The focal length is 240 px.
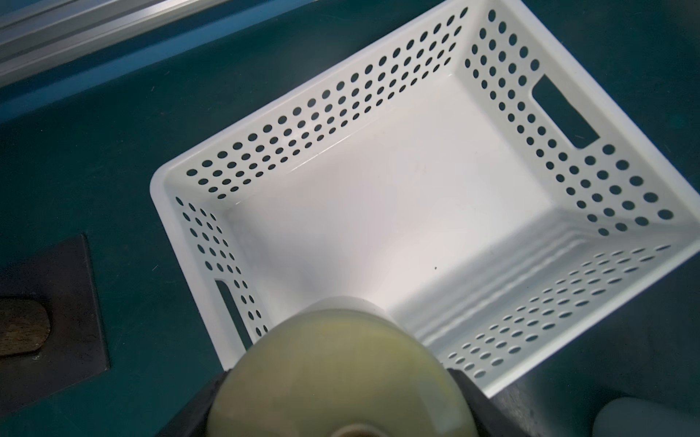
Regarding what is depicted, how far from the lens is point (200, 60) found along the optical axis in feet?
1.021

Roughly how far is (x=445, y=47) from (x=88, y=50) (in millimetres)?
381

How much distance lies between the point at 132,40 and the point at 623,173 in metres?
0.498

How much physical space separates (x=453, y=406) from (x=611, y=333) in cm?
28.1

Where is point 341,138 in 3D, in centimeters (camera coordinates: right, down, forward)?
(-0.4, -10.1, 27.3)

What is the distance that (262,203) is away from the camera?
26.5 cm

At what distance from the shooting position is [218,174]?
22.3cm

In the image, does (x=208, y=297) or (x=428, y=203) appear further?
(x=428, y=203)

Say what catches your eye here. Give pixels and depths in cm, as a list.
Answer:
- white perforated basket (163, 196): 18.9 cm

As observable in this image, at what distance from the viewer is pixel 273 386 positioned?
63mm

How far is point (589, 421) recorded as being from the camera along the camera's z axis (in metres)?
0.219

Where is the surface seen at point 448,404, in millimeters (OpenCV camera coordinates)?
(27, 41, 64)

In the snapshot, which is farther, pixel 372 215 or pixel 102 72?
pixel 102 72

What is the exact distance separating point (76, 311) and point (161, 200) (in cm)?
18.3

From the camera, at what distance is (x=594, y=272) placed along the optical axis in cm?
20.4

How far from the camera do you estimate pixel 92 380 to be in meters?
0.244

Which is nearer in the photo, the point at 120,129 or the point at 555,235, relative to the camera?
the point at 555,235

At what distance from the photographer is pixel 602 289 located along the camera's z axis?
178 mm
